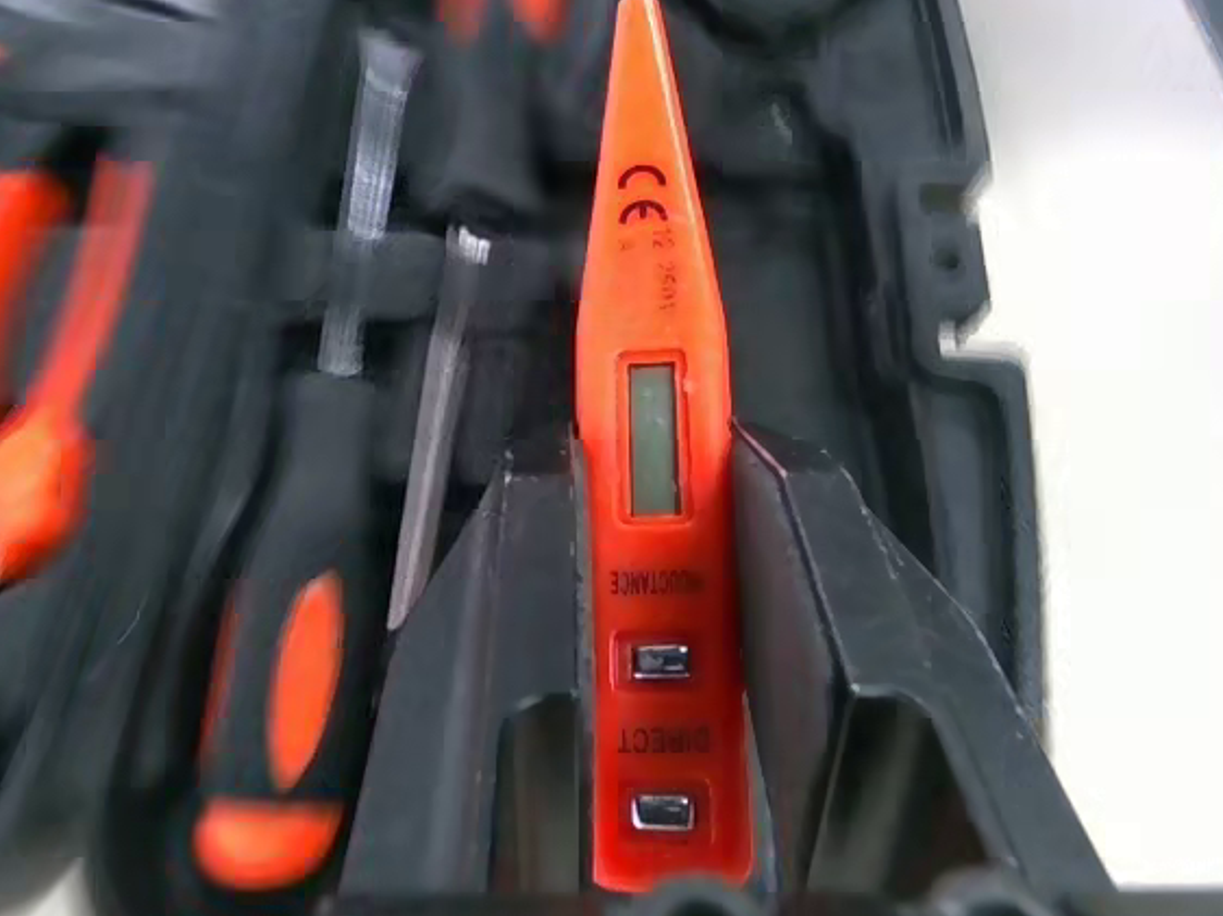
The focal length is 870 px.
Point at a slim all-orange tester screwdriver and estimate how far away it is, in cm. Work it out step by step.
Pixel: (673, 812)
Edge pixels: (576, 394), (728, 389)
Apparent size = sqrt((728 - 576)^2 + (394 - 389)^2) = 152 px
Real size ≈ 1.6 cm
Depth = focal length * real size / apparent size = 870 * 1.6 / 152 = 9.2 cm
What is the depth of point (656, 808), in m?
0.086
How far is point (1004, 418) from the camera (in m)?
0.138
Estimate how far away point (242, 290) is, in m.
0.158
